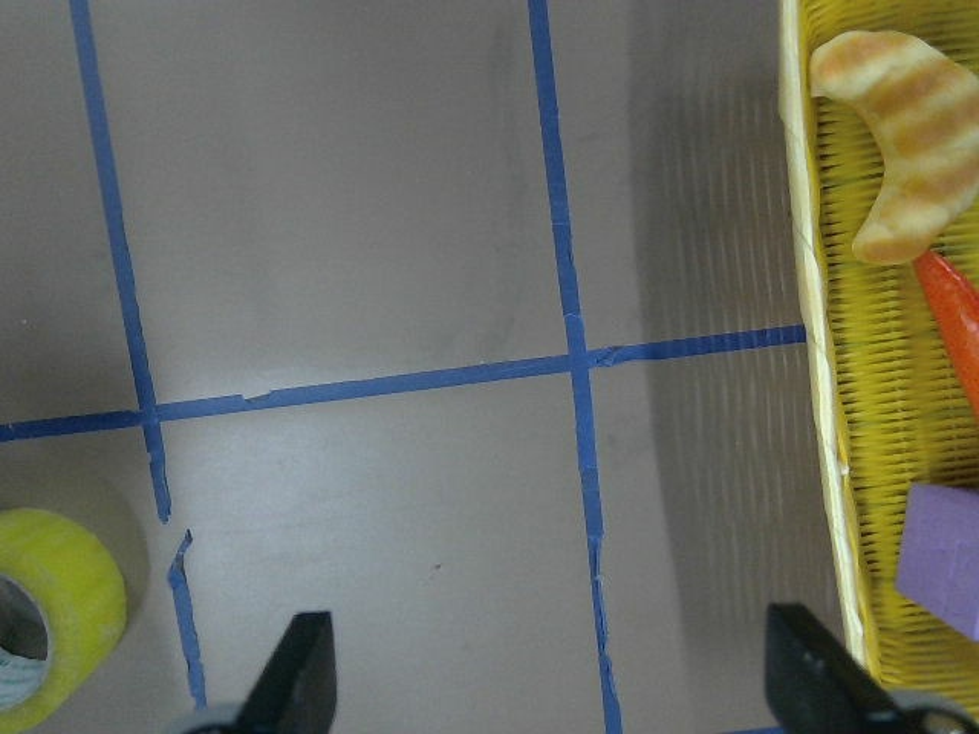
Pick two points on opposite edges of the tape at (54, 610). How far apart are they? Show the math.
Real size: about 9.7 cm
Opposite edges: (64, 517), (64, 701)
Apparent size = 701 - 517 = 184 px
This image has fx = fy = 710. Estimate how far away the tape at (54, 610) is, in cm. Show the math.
Depth = focal length * real size / apparent size = 710 * 9.7 / 184 = 37.4 cm
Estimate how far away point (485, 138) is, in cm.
37.7
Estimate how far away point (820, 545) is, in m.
0.401
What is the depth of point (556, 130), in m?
0.376
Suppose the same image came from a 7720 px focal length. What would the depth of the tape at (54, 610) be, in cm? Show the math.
Depth = focal length * real size / apparent size = 7720 * 9.7 / 184 = 407.0 cm
